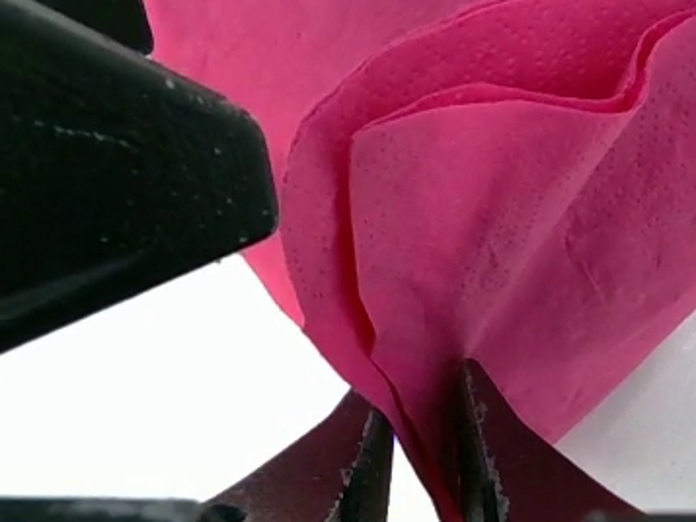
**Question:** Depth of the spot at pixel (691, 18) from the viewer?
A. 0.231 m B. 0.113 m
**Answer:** B. 0.113 m

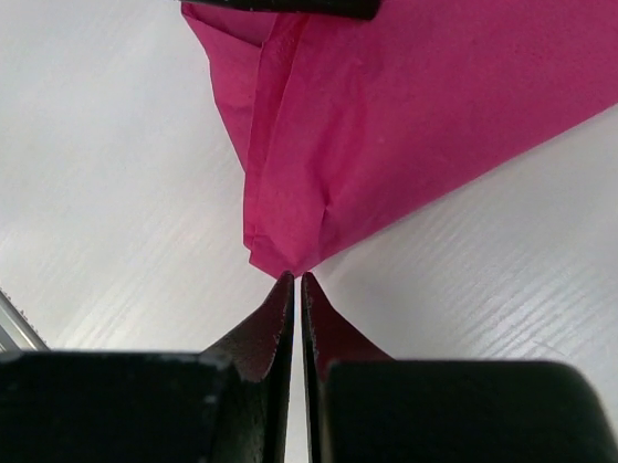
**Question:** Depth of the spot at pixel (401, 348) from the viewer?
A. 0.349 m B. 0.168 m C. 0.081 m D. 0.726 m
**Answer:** B. 0.168 m

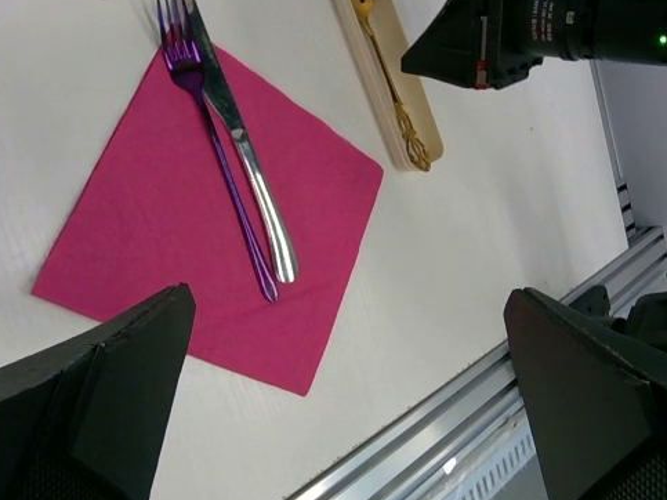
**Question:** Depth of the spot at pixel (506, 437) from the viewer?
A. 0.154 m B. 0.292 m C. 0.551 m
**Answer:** C. 0.551 m

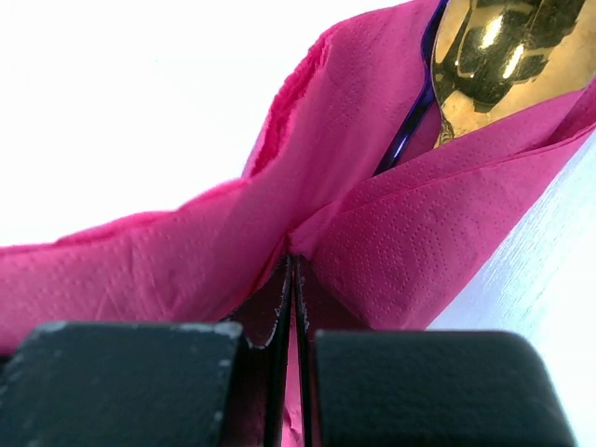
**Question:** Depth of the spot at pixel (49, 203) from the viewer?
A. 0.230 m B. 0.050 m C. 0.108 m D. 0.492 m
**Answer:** A. 0.230 m

